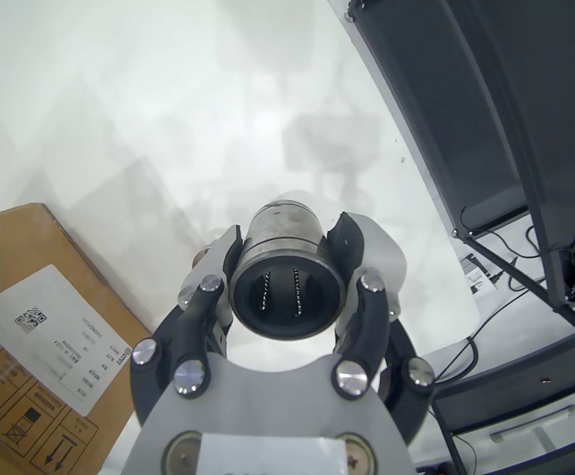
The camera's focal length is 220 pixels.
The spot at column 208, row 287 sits 9 cm from the camera.
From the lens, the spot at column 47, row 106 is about 18 cm away.
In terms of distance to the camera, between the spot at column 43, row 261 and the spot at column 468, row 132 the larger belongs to the spot at column 468, row 132.
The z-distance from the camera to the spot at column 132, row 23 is 15 cm.
